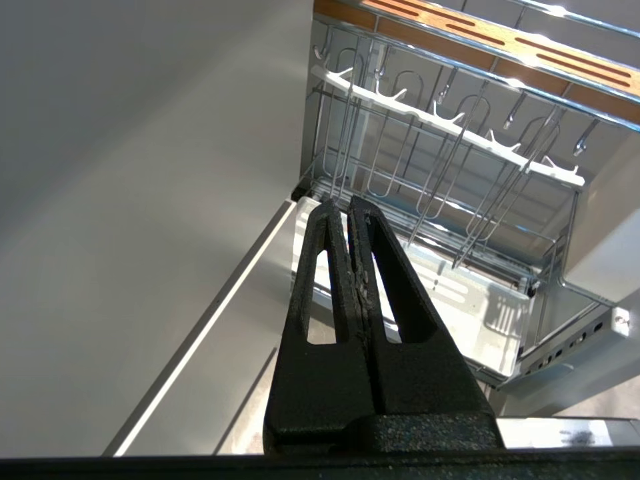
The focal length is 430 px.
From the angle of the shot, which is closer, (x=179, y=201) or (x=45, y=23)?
(x=45, y=23)

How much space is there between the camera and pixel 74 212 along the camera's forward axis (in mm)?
168

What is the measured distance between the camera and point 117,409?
283 mm

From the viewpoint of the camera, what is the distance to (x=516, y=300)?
71.6cm

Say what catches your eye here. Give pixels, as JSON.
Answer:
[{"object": "rack", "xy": [445, 167]}]

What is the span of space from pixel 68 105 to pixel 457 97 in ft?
1.374

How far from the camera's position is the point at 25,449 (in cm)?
20.8

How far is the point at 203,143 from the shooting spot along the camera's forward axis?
0.789 ft

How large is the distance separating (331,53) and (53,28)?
1.271 feet

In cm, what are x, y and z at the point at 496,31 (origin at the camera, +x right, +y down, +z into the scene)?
(17.4, -20.8, 43.8)

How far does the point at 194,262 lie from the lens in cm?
29.6

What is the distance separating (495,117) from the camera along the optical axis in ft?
1.557

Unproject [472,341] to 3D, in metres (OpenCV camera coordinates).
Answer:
(0.226, 0.153, 0.656)

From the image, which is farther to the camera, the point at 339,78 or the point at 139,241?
the point at 339,78

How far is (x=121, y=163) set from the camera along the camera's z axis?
0.182 meters

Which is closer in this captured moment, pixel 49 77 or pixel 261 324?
pixel 49 77

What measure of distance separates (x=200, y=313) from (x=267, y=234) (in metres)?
0.129

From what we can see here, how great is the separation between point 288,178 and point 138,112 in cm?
26.0
